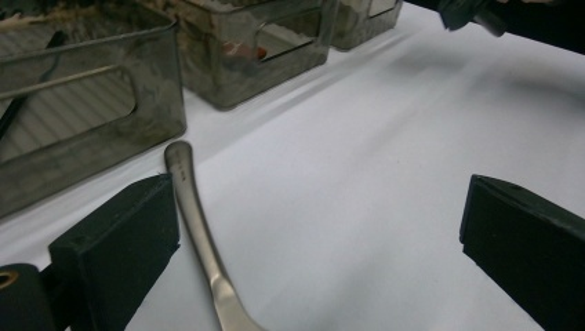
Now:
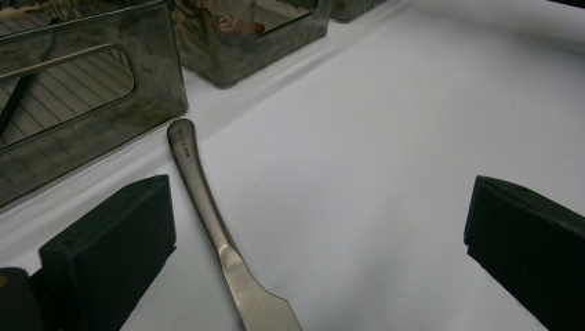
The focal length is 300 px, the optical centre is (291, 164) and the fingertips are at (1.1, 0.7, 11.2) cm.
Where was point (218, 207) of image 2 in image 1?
[212, 234]
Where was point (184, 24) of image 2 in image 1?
[188, 46]
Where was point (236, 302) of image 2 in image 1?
out of view
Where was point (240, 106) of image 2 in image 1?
[239, 130]
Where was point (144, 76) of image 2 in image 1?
[145, 97]
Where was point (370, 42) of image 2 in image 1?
[368, 71]
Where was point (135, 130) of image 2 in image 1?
[132, 150]
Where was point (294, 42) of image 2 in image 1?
[295, 68]
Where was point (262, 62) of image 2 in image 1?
[263, 87]
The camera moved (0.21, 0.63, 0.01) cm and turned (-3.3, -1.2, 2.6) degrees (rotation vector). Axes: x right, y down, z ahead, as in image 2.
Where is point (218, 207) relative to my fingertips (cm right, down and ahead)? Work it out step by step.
Match in image 1: (212, 234)
Lens distortion: small
With the camera's turn undone = (212, 234) rotated by (3.3, 1.2, -2.6) degrees = (222, 219)
Parallax in y = 219 - 207 = 12 px
Pixels from centre = 219 - 164 = 55 px
Depth = (focal length * move down - pixels from centre * move ahead) / parallax = (300 * 0.63 - 55 * 0.01) / 12 = (189 - 0.55) / 12 = 188.45 / 12 = 15.7 cm
Right of the camera = (x - centre x) * depth / focal length = (218 - 291) * 15.7 / 300 = -3.8 cm
Down from the camera = (y - centre y) * depth / focal length = (207 - 164) * 15.7 / 300 = 2.3 cm
Offset = (right, down, depth) - fingertips = (-3.8, 2.3, 15.7) - (1.1, 0.7, 11.2) = (-4.9, 1.6, 4.5) cm
Between the fingers? no
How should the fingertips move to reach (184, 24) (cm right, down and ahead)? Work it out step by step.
Match in image 1: (188, 46)
Lens distortion: small
With the camera's turn undone = (188, 46) rotated by (3.3, 1.2, -2.6) degrees = (187, 31)
Parallax in y = 31 - 24 = 7 px, too small to triangulate
Depth by eye: about 21.9 cm
Right of the camera: about -7.9 cm
Down from the camera: about -10.4 cm
Offset = (right, down, depth) - fingertips = (-7.9, -10.4, 21.9) - (1.1, 0.7, 11.2) = (-9.0, -11.1, 10.7) cm
Between the fingers? no
